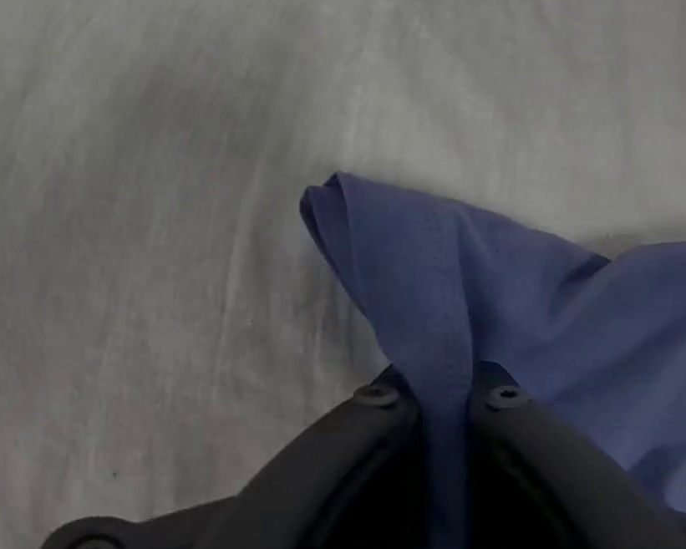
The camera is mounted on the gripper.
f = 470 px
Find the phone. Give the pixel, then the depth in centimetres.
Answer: I don't see any phone in this image.
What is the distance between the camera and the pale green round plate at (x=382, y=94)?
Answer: No pale green round plate in view, so I can't say.
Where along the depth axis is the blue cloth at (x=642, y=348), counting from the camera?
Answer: Depth: 14.2 centimeters.
